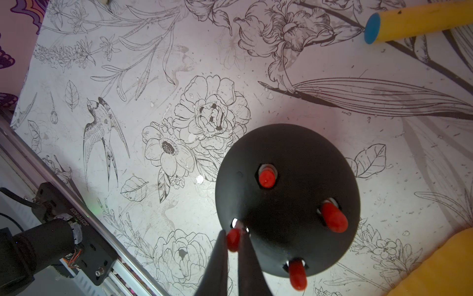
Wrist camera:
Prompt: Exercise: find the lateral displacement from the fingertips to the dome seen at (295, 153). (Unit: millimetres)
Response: right 41

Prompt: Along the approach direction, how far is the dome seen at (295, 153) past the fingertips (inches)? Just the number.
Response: 1.3

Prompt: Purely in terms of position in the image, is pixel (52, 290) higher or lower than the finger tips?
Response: lower

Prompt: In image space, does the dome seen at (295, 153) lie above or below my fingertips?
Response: above

